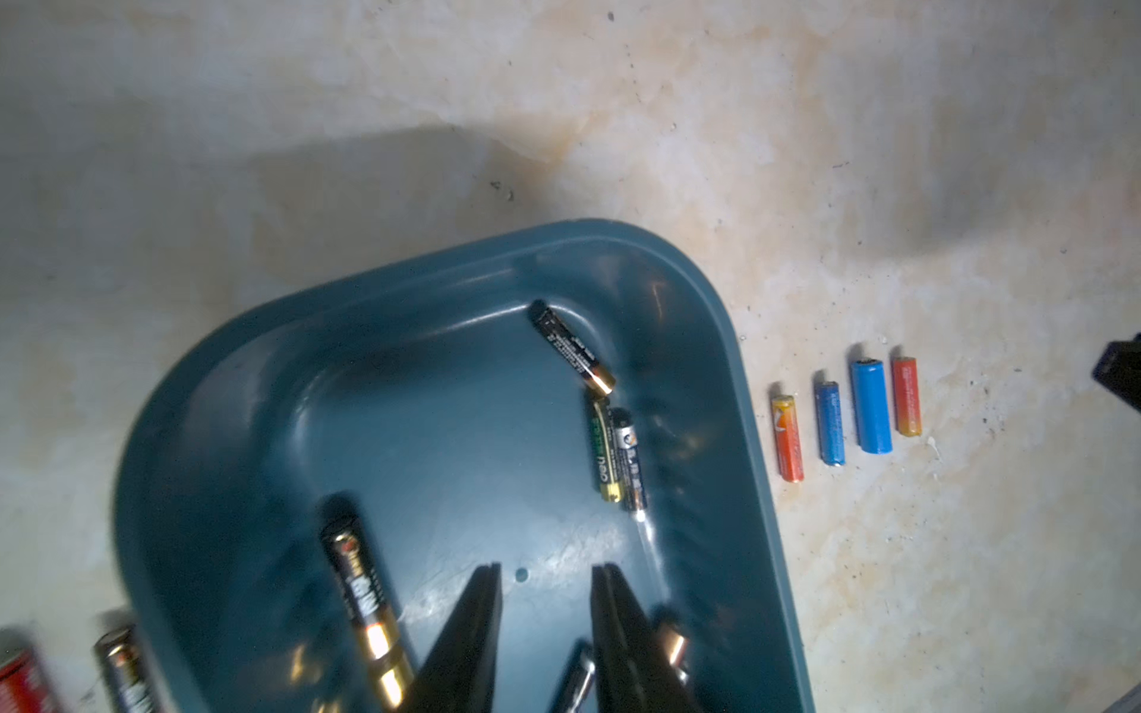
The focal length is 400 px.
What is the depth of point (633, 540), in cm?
18.5
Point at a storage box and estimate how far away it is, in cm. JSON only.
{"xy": [692, 295], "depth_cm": 11.2}
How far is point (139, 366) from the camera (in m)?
0.13
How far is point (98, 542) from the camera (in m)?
0.13
